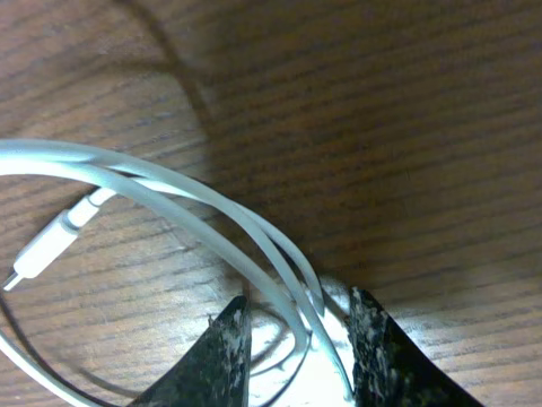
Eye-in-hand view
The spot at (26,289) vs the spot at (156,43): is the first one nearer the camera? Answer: No
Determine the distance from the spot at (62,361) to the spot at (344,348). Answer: Around 87 millimeters
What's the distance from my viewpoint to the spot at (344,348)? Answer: Around 99 millimeters
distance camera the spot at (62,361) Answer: Around 117 millimeters
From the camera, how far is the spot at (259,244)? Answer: Around 91 millimeters
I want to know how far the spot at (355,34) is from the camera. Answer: Around 75 millimeters
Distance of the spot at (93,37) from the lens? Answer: Around 84 millimeters
